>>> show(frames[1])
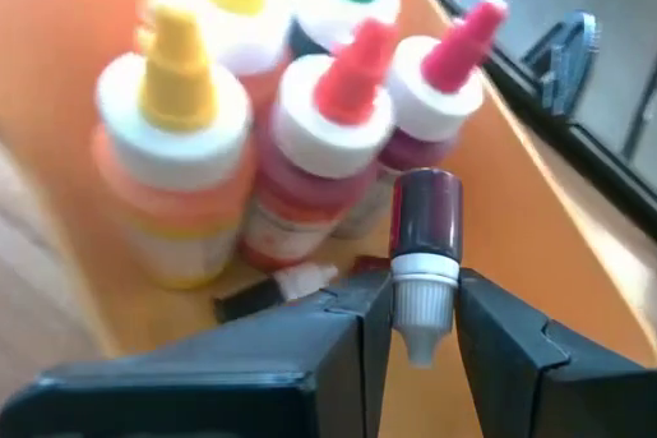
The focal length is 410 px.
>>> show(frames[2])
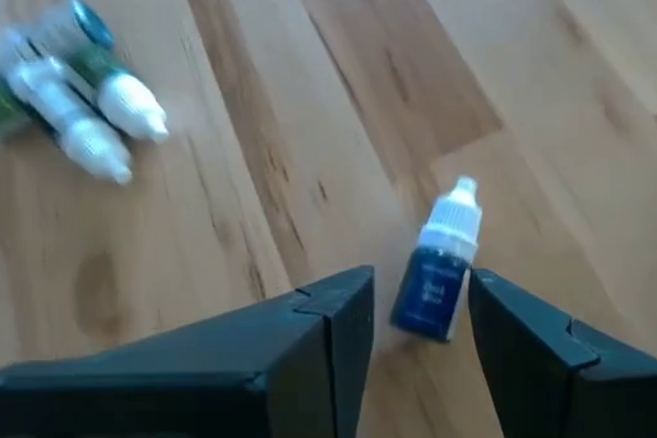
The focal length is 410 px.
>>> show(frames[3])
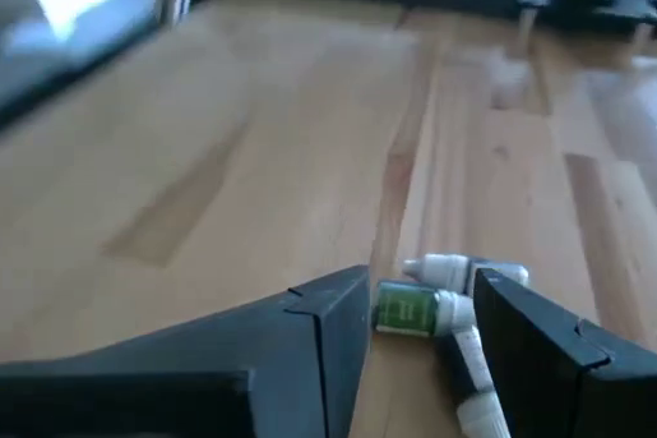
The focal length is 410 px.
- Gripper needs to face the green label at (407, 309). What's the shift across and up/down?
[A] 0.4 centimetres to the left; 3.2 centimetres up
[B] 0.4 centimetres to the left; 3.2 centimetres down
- [B] 0.4 centimetres to the left; 3.2 centimetres down
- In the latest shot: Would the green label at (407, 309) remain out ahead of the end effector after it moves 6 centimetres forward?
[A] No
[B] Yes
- [A] No
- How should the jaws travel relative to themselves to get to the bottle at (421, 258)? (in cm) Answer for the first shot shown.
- 0.3 centimetres to the left; 1.1 centimetres up; 0.9 centimetres back
